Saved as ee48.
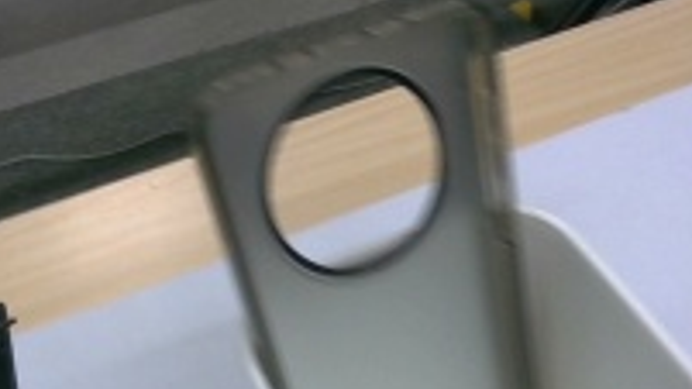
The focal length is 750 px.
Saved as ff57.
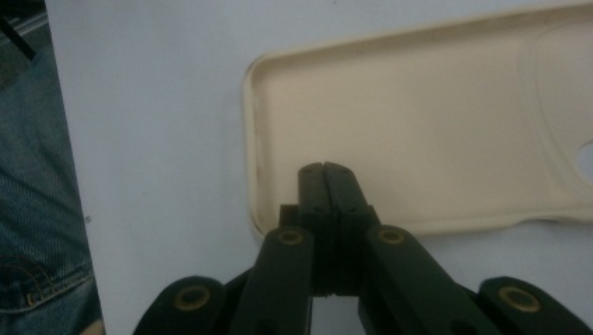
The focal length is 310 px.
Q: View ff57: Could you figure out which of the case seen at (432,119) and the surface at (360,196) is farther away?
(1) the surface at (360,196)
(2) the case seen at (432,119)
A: 2
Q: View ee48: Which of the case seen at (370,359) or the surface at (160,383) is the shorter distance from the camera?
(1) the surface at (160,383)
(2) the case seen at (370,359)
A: 2
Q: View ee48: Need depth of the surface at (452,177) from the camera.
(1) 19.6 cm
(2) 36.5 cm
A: 1
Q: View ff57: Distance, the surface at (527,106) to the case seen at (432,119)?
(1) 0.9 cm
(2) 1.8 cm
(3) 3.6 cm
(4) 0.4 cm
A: 3
